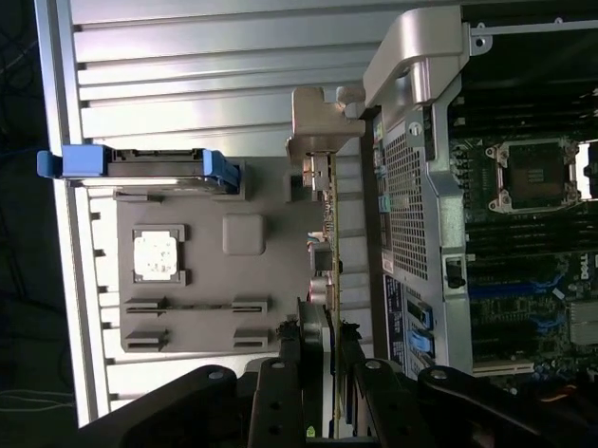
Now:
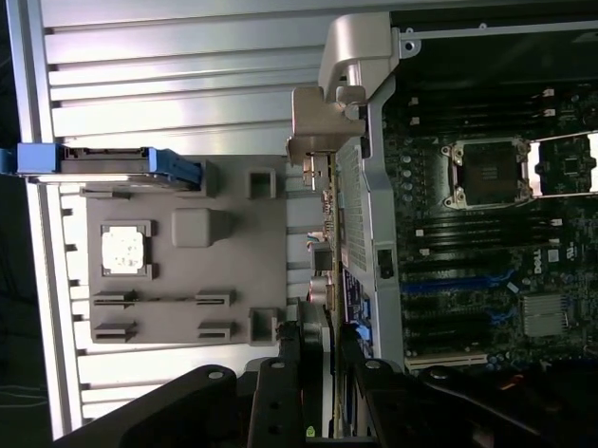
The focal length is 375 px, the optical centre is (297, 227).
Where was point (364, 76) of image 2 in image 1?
[432, 74]
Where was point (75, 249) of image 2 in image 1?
[103, 254]
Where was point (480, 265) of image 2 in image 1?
[525, 270]
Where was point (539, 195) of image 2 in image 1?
[588, 197]
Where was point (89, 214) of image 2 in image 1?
[120, 218]
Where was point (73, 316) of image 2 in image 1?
[102, 324]
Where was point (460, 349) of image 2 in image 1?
[505, 358]
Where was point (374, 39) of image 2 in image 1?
[443, 35]
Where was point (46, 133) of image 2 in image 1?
[74, 134]
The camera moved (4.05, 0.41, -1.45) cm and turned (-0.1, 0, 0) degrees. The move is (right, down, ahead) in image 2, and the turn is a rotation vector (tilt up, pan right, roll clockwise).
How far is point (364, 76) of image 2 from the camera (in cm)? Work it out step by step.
In image 1: (432, 74)
Lens distortion: small
With the camera's turn undone = (432, 74) rotated by (0.1, 0, 0) degrees = (432, 73)
Shift in x = 432 - 364 = 68 px
Pixels from centre = 432 - 297 = 135 px
Depth = (focal length · move right - pixels from centre · move ahead) / shift = (375 · 4.05 - 135 · (-1.45)) / 68 = (1518.75 - (-195.75)) / 68 = 1714.5 / 68 = 25.2 cm
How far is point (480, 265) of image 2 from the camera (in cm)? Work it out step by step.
In image 1: (525, 270)
Lens distortion: small
With the camera's turn undone = (525, 270) rotated by (0.1, 0, 0) degrees = (525, 269)
Shift in x = 525 - 480 = 45 px
Pixels from centre = 525 - 297 = 228 px
Depth = (focal length · move right - pixels from centre · move ahead) / shift = (375 · 4.05 - 228 · (-1.45)) / 45 = (1518.75 - (-330.6)) / 45 = 1849.35 / 45 = 41.1 cm
